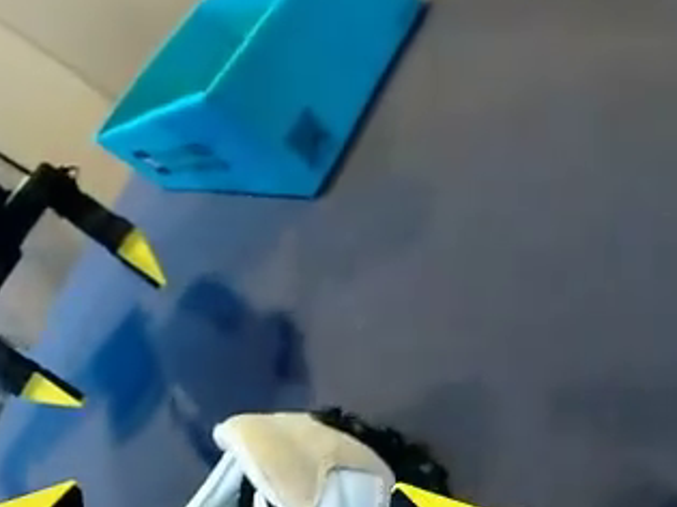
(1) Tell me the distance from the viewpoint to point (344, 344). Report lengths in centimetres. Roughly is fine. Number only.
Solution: 31
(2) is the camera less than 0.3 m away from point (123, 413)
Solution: no
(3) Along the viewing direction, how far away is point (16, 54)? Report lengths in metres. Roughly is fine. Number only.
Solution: 1.54
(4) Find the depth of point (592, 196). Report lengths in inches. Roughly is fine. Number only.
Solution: 10
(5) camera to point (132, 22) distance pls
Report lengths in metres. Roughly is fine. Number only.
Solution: 1.90
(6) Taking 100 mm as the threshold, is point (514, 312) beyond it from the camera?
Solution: yes
